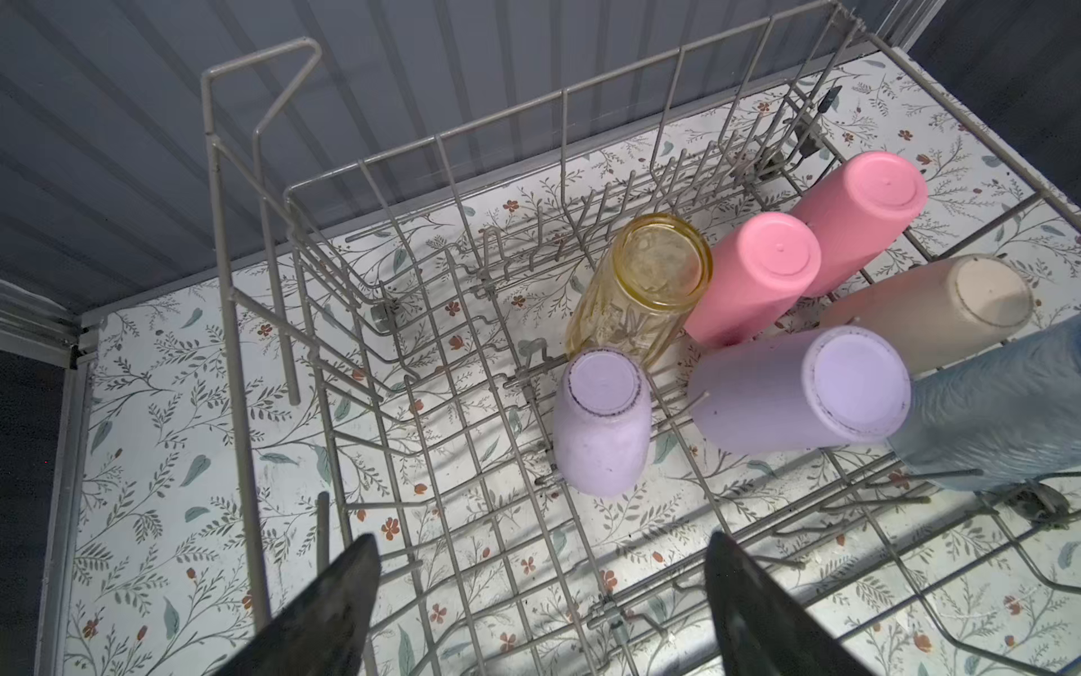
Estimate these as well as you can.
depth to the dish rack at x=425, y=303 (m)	0.403
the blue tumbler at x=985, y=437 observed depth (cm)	24.8
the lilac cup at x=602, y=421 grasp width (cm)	6.2
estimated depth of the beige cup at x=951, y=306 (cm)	24.5
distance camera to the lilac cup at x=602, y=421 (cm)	22.4
